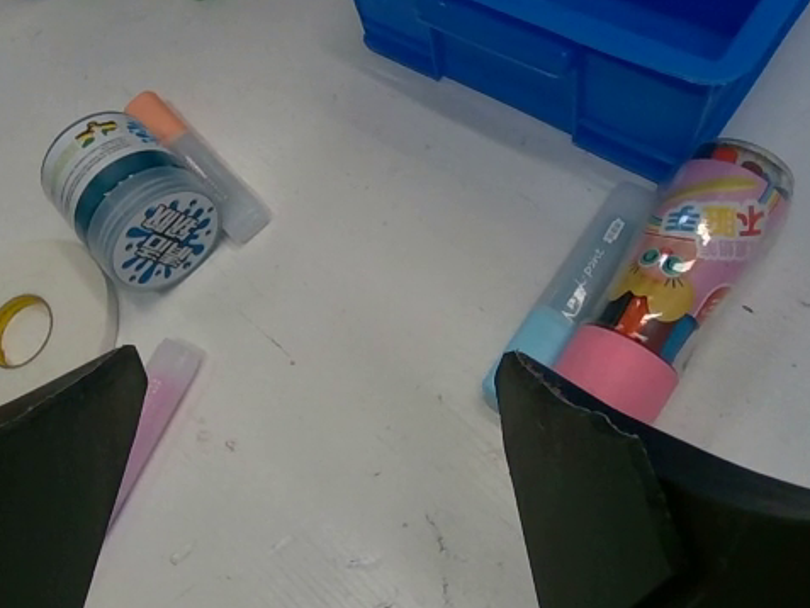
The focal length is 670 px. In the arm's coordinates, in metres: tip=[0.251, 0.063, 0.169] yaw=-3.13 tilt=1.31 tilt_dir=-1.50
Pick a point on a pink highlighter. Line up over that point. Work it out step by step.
Pink highlighter: pixel (163, 394)
Going straight down, the gripper lands at: (413, 472)
Error right in the picture ≈ -0.124 m
Error up in the picture ≈ 0.041 m
Picture right, in the arm's axes = (cos(yaw), sin(yaw)) = (cos(-3.13), sin(-3.13)) = (-1.000, -0.012)
Picture up, in the arm's axes = (-sin(yaw), cos(yaw)) = (0.012, -1.000)
Move = error right × picture right + error up × picture up = -0.124 × (-1.000, -0.012) + 0.041 × (0.012, -1.000) = (0.124, -0.040) m
Goal = tip + move = (0.251, 0.063) + (0.124, -0.040) = (0.375, 0.023) m
Distance to move = √(0.124² + (-0.040)²) = 0.130 m
Lined up before the move (within 0.02 m)? 0.130 ≥ 0.02, so no
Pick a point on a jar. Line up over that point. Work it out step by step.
Jar: pixel (135, 208)
Going straight down, the gripper lands at: (413, 472)
Error right in the picture ≈ -0.114 m
Error up in the picture ≈ 0.111 m
Picture right, in the arm's axes = (cos(yaw), sin(yaw)) = (cos(-3.13), sin(-3.13)) = (-1.000, -0.012)
Picture up, in the arm's axes = (-sin(yaw), cos(yaw)) = (0.012, -1.000)
Move = error right × picture right + error up × picture up = -0.114 × (-1.000, -0.012) + 0.111 × (0.012, -1.000) = (0.115, -0.110) m
Goal = tip + move = (0.251, 0.063) + (0.115, -0.110) = (0.366, -0.047) m
Distance to move = √(0.115² + (-0.110)²) = 0.159 m
Lined up before the move (within 0.02 m)? 0.159 ≥ 0.02, so no
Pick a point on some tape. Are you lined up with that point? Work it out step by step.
Tape: pixel (67, 303)
Going straight down, the gripper lands at: (413, 472)
Error right in the picture ≈ -0.183 m
Error up in the picture ≈ 0.093 m
Picture right, in the arm's axes = (cos(yaw), sin(yaw)) = (cos(-3.13), sin(-3.13)) = (-1.000, -0.012)
Picture up, in the arm's axes = (-sin(yaw), cos(yaw)) = (0.012, -1.000)
Move = error right × picture right + error up × picture up = -0.183 × (-1.000, -0.012) + 0.093 × (0.012, -1.000) = (0.184, -0.091) m
Goal = tip + move = (0.251, 0.063) + (0.184, -0.091) = (0.435, -0.028) m
Distance to move = √(0.184² + (-0.091)²) = 0.205 m
Lined up (within 0.02 m)? 0.205 ≥ 0.02, so no
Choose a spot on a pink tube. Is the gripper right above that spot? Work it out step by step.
Pink tube: pixel (686, 267)
Going straight down, the gripper lands at: (413, 472)
Error right in the picture ≈ 0.112 m
Error up in the picture ≈ 0.065 m
Picture right, in the arm's axes = (cos(yaw), sin(yaw)) = (cos(-3.13), sin(-3.13)) = (-1.000, -0.012)
Picture up, in the arm's axes = (-sin(yaw), cos(yaw)) = (0.012, -1.000)
Move = error right × picture right + error up × picture up = 0.112 × (-1.000, -0.012) + 0.065 × (0.012, -1.000) = (-0.111, -0.066) m
Goal = tip + move = (0.251, 0.063) + (-0.111, -0.066) = (0.140, -0.003) m
Distance to move = √((-0.111)² + (-0.066)²) = 0.129 m
Lined up (within 0.02 m)? 0.129 ≥ 0.02, so no
